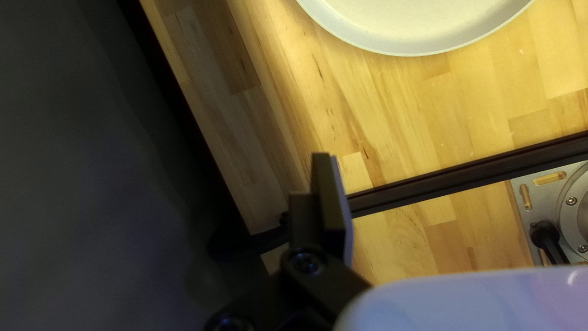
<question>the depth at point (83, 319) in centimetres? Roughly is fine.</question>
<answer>Point (83, 319) sits about 42 cm away.</answer>
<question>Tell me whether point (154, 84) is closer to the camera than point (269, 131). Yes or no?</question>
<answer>No</answer>
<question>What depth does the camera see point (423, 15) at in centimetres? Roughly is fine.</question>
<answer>It's about 43 cm away.</answer>
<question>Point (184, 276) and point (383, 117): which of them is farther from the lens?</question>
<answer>Point (184, 276), I'd say.</answer>
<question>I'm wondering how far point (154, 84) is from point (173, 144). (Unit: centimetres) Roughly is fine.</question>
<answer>Just about 9 cm.</answer>
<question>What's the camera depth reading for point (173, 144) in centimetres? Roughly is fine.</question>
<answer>Somewhere near 66 cm.</answer>
